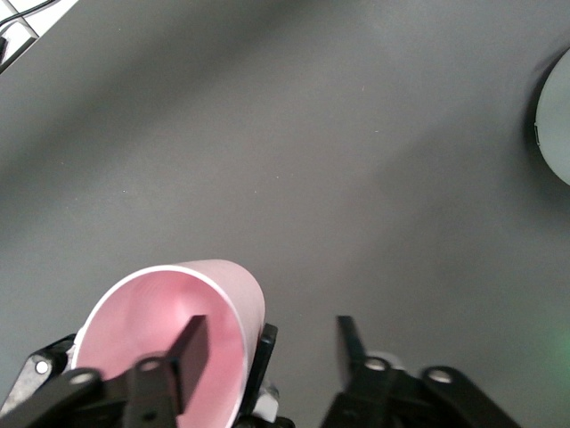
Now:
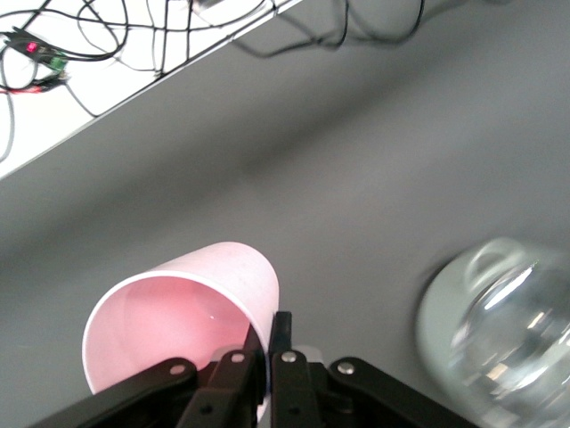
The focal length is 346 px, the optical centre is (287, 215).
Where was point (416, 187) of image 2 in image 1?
out of view
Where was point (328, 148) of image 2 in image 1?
out of view
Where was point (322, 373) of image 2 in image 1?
on the gripper
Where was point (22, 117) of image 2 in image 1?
out of view
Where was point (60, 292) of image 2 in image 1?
[151, 131]
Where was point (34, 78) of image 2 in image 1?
out of view
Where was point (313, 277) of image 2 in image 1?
[415, 84]
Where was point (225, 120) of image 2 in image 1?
out of view
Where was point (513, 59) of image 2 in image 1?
out of view
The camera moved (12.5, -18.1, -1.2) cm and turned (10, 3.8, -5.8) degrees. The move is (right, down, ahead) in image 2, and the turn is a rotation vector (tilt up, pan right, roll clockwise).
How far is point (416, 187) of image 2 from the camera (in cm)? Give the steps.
In image 1: out of view, so can't triangulate
Depth by eye ≈ 54.4 cm
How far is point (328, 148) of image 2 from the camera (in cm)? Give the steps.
In image 1: out of view, so can't triangulate
Depth by eye ≈ 53.7 cm
